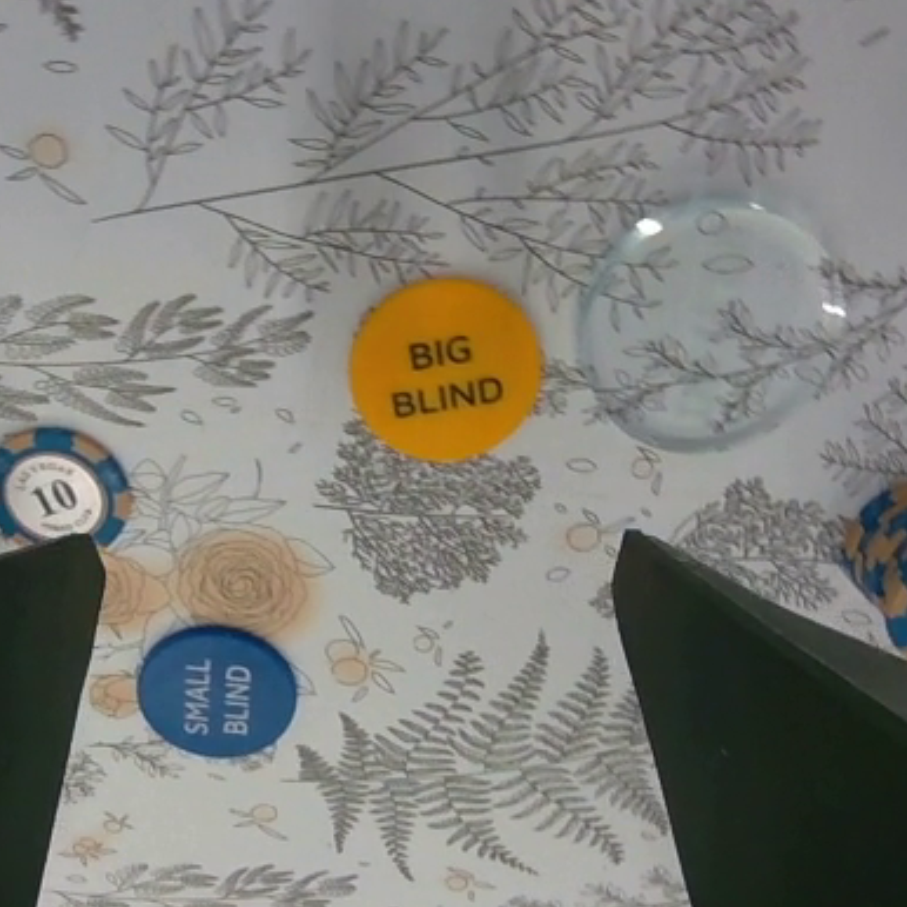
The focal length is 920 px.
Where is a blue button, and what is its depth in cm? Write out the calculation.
Location: (217, 689)
Edge pixels: (139, 691), (297, 691)
Size in the image = 297 - 139 = 158 px
Actual size ≈ 4.8 cm
Distance from the camera = focal length × actual size / size in the image = 920 × 4.8 / 158 = 27.9 cm
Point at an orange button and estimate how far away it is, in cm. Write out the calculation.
Location: (447, 360)
Edge pixels: (351, 368), (541, 368)
Size in the image = 541 - 351 = 190 px
Actual size ≈ 4.8 cm
Distance from the camera = focal length × actual size / size in the image = 920 × 4.8 / 190 = 23.2 cm
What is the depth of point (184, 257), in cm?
22.5
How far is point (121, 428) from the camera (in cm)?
24.6
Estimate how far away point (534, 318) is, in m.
0.231
